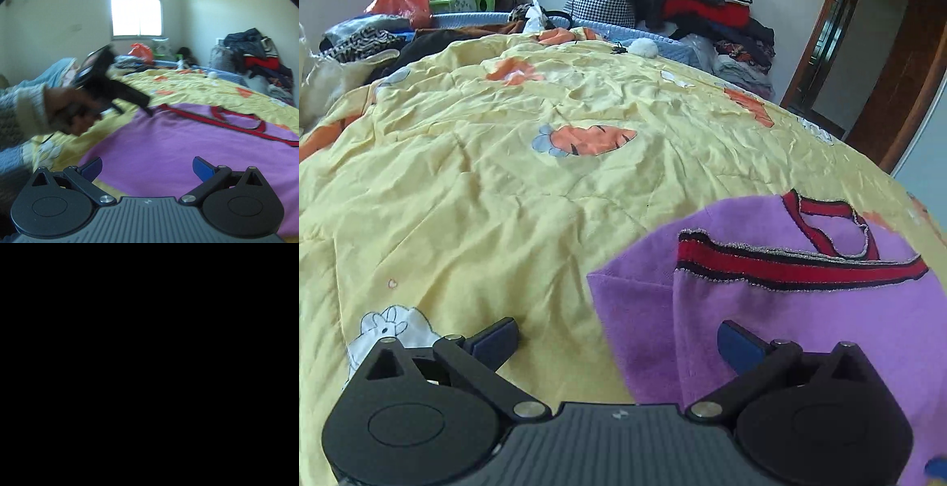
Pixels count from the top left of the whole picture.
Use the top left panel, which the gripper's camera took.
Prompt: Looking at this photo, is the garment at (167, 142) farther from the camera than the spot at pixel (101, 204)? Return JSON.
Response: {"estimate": true}

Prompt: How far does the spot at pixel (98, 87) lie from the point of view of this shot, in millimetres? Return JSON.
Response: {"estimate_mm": 234}

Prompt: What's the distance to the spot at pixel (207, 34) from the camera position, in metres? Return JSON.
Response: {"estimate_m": 2.117}

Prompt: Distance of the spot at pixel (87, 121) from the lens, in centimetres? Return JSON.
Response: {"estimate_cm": 23.5}

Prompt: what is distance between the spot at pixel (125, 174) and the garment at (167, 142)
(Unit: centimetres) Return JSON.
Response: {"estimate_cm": 9.7}

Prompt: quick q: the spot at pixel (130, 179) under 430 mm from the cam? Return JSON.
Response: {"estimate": true}

